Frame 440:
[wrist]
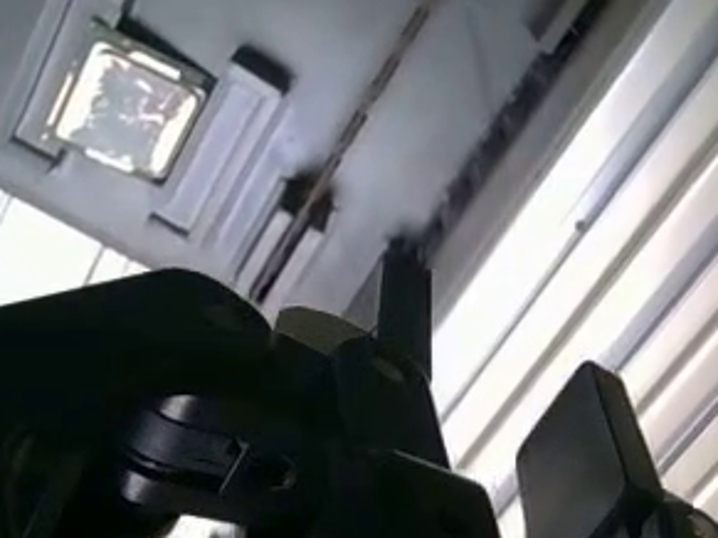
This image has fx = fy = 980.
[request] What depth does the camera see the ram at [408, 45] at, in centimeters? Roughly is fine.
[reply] 28
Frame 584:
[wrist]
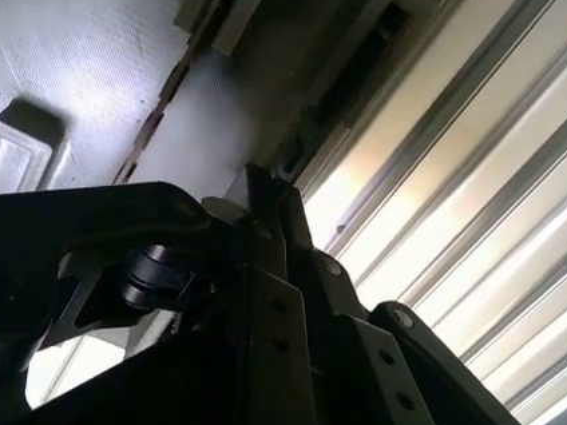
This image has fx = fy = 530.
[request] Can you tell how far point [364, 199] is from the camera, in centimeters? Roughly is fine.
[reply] 18
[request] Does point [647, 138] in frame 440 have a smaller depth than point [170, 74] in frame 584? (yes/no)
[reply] no
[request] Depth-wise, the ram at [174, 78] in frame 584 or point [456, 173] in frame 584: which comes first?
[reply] ram at [174, 78] in frame 584
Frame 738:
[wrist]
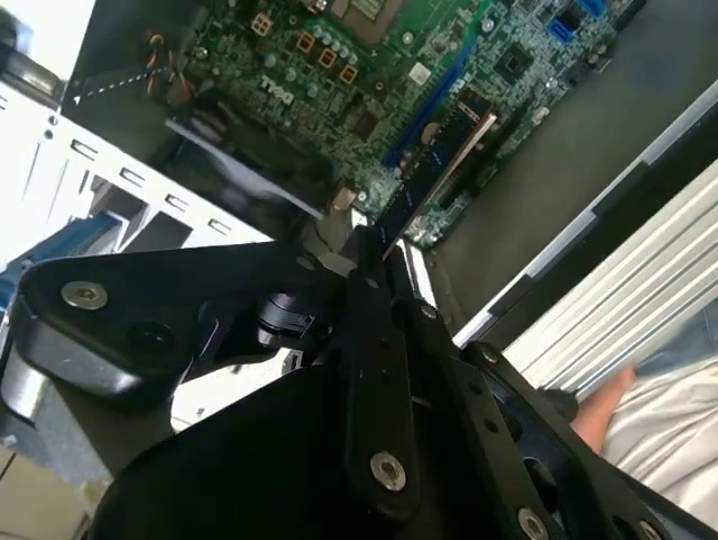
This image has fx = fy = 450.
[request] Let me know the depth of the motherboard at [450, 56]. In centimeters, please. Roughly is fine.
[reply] 32
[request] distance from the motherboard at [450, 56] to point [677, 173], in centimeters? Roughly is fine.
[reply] 18
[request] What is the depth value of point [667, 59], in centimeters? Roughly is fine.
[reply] 26
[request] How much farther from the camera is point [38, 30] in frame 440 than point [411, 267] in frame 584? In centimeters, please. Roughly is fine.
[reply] 8
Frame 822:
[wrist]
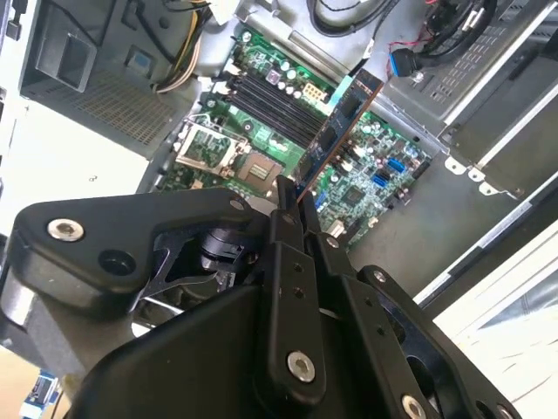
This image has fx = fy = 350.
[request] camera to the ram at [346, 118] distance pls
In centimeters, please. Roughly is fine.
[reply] 13
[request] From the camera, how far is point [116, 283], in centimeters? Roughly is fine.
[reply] 6
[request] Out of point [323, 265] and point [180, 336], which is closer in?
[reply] point [180, 336]
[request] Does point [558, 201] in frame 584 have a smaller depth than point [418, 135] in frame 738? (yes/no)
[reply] yes
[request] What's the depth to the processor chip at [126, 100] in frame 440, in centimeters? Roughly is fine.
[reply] 29
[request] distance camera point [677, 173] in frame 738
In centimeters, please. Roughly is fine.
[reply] 21
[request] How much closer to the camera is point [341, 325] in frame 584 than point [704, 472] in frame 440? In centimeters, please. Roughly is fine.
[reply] 24
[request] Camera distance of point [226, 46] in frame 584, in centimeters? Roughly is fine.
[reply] 13
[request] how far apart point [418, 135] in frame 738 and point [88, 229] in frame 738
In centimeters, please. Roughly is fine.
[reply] 26
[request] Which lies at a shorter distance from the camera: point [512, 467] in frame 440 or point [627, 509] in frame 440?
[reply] point [627, 509] in frame 440
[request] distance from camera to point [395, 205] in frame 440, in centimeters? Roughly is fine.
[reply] 30
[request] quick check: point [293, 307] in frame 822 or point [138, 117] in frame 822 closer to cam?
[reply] point [293, 307] in frame 822
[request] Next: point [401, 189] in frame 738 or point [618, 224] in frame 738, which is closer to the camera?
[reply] point [401, 189] in frame 738
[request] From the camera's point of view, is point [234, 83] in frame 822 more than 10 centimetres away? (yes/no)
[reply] yes
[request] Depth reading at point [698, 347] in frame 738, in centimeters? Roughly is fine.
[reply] 83
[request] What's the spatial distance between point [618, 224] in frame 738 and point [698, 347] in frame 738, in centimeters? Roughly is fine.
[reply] 81
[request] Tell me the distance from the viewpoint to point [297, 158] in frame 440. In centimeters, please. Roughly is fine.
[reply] 30
